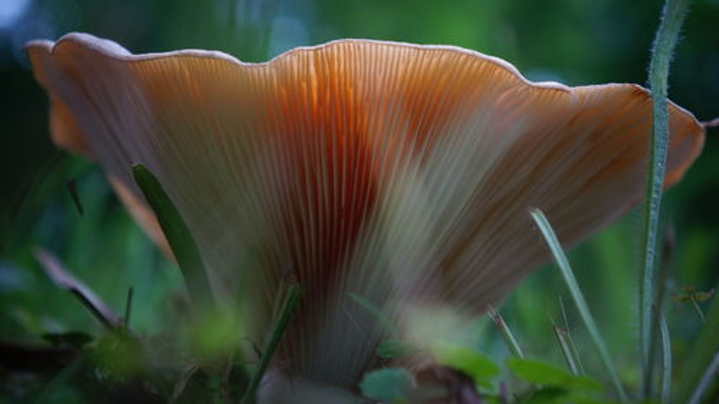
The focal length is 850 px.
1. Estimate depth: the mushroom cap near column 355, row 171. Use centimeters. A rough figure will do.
13 cm
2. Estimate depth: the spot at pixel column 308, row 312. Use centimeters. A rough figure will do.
13 cm
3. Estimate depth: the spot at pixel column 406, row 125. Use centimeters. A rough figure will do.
12 cm
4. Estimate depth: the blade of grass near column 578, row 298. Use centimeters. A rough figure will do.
11 cm
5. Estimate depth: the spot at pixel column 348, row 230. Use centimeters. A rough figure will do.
13 cm
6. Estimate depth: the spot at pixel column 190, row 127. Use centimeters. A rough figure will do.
12 cm
